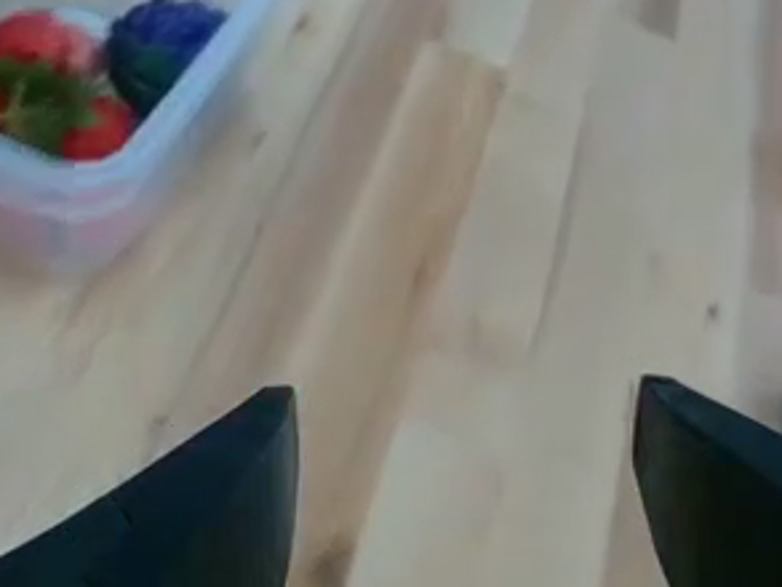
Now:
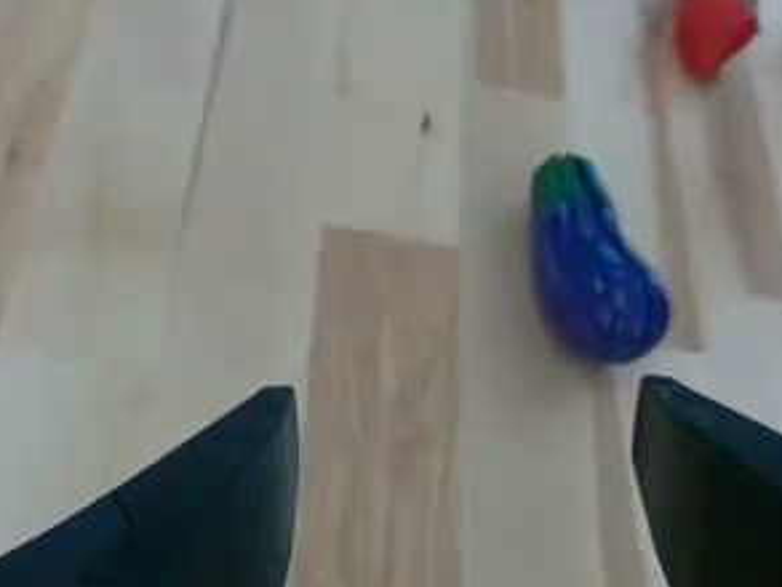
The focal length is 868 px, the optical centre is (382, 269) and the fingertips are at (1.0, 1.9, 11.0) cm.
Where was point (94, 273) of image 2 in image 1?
[470, 375]
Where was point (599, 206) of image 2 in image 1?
out of view
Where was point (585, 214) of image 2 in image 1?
out of view
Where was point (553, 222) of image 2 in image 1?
out of view
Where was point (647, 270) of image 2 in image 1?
out of view
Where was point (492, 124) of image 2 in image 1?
[763, 323]
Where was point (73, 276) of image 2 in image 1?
[456, 374]
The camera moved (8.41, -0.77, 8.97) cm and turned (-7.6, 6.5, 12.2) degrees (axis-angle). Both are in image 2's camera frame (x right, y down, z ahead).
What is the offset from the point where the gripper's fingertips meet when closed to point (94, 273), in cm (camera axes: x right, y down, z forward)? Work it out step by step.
In image 1: (470, 375)
Lens distortion: small
Corrected for the turn = (470, 375) rotated by (7.6, -6.5, -12.2) degrees = (380, 249)
Disparity in x = 380 − 94 = 286 px
Pixels from centre = 380 − 382 = -2 px
Depth = (focal length × move right − pixels from centre × move ahead) ÷ disparity = (868 × 8.41 − (-2) × 8.97) ÷ 286 = (7299.88 − (-17.94)) ÷ 286 = 7317.82 ÷ 286 = 25.6 cm
Right of the camera = (x − centre x) × depth ÷ focal length = (94 − 382) × 25.6 ÷ 868 = -8.5 cm
Down from the camera = (y − centre y) × depth ÷ focal length = (273 − 269) × 25.6 ÷ 868 = 0.1 cm
From the fingertips = (right, down, depth) − fingertips = (-8.5, 0.1, 25.6) − (1.0, 1.9, 11.0) = (-9.5, -1.8, 14.6) cm
If I closed now, would that point be between the fingertips? no
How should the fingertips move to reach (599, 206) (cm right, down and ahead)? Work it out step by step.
In image 1: out of view, so can't triangulate
Depth by eye ≈ 27.8 cm
Right of the camera = (x − centre x) × depth ÷ focal length = (599 − 382) × 27.8 ÷ 868 = 7.0 cm
Down from the camera = (y − centre y) × depth ÷ focal length = (206 − 269) × 27.8 ÷ 868 = -2.0 cm
From the fingertips = (right, down, depth) − fingertips = (7.0, -2.0, 27.8) − (1.0, 1.9, 11.0) = (6.0, -3.9, 16.8) cm
If I closed now, would that point be between the fingertips? no
